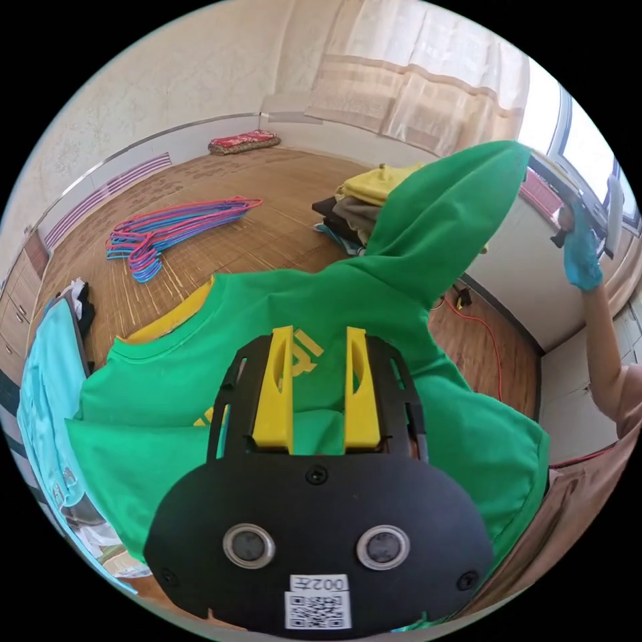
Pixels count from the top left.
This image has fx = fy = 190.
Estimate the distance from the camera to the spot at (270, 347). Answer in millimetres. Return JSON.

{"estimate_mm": 101}

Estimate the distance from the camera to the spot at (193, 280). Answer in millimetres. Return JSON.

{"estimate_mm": 300}

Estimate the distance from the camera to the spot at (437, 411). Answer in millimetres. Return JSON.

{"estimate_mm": 200}

